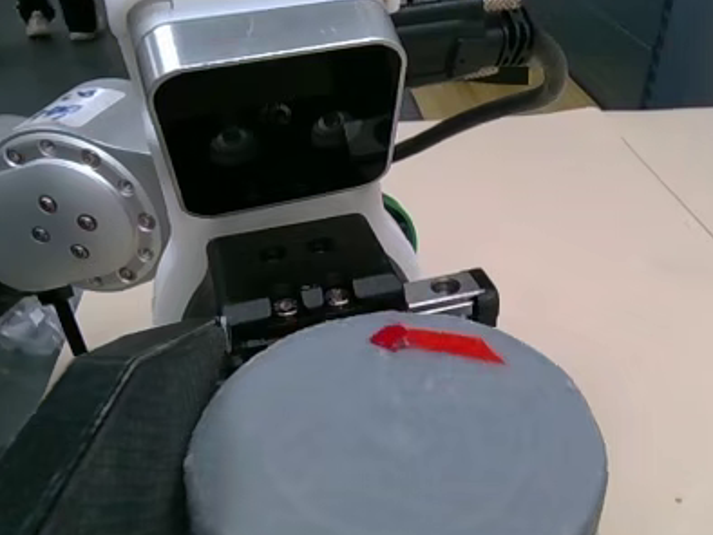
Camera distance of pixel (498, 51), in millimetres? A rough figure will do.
I'd estimate 152 mm.
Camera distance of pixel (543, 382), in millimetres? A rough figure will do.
I'd estimate 86 mm.
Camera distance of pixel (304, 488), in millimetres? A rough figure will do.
I'd estimate 75 mm.
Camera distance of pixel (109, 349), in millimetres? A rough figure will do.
I'd estimate 77 mm.
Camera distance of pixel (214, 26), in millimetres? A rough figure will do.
I'd estimate 118 mm.
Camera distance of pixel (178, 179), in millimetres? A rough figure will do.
I'd estimate 139 mm.
